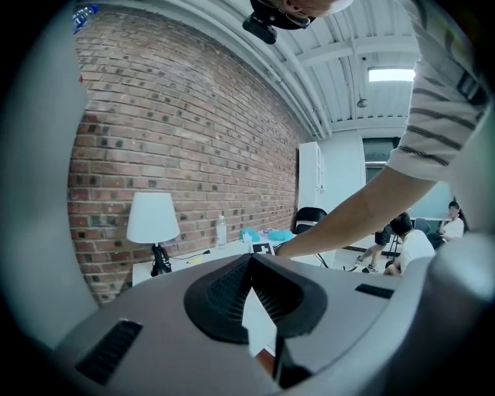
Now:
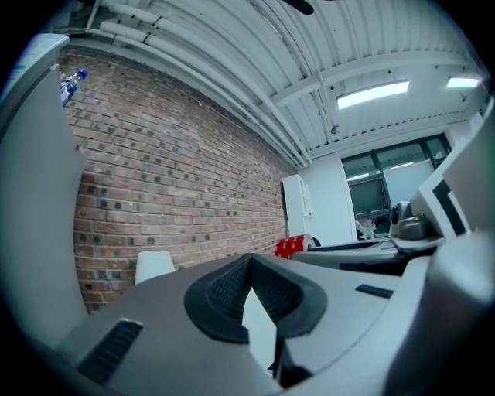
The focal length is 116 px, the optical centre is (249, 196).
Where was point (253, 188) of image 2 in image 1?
[268, 146]
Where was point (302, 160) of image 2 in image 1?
[322, 131]
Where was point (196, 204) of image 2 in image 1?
[205, 150]
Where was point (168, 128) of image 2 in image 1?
[181, 70]
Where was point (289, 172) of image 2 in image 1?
[307, 140]
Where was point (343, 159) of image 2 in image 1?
[364, 139]
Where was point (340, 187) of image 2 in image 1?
[357, 167]
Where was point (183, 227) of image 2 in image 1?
[189, 173]
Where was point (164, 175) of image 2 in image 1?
[172, 114]
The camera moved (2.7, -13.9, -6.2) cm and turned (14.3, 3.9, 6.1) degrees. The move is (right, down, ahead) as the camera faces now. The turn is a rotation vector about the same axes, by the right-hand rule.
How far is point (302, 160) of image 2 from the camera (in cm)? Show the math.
In image 1: (322, 131)
Lens distortion: too large to triangulate
Depth ≈ 249.8 cm
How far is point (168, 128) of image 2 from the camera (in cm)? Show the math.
In image 1: (181, 70)
Lens distortion: too large to triangulate
Depth ≈ 66.5 cm
